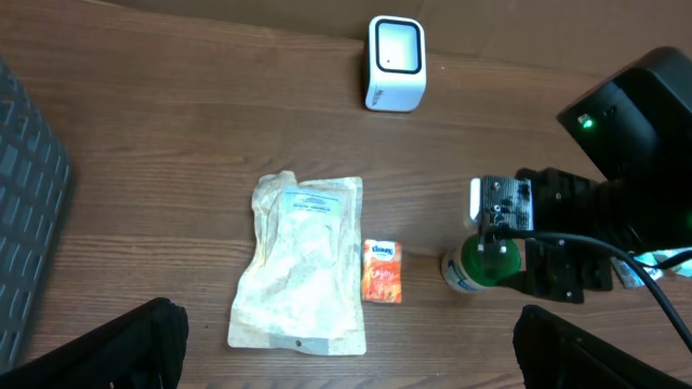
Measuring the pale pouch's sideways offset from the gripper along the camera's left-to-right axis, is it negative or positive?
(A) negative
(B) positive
A
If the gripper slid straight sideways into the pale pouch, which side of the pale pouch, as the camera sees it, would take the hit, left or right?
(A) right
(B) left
A
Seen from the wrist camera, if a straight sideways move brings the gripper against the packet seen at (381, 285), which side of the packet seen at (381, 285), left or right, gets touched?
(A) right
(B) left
B
